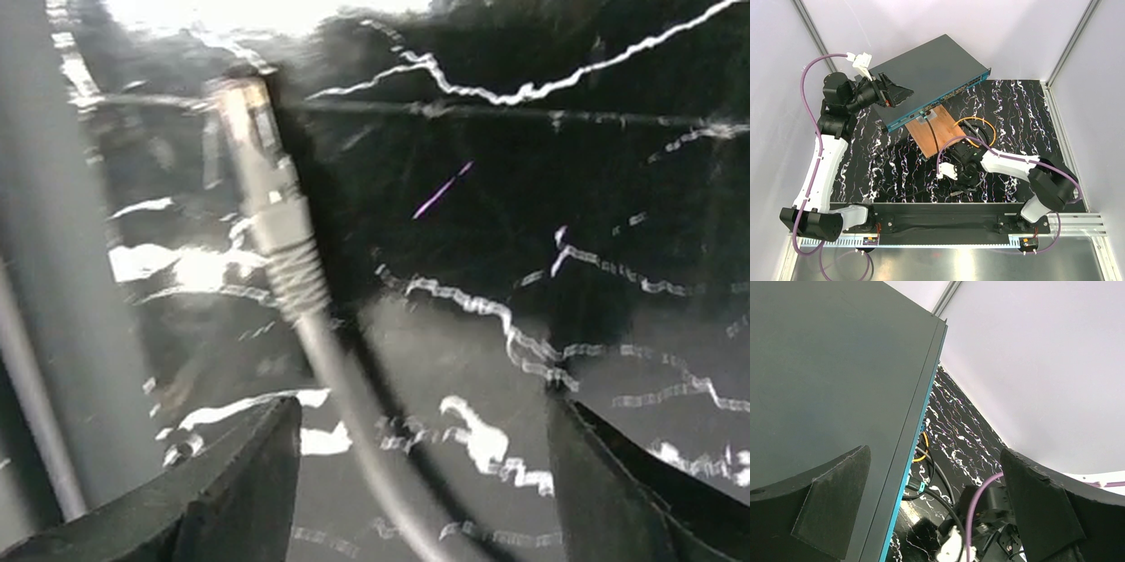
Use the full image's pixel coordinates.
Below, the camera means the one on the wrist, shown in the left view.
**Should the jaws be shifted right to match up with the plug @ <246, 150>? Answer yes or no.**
no

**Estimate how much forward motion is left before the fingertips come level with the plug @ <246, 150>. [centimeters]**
2.1 cm

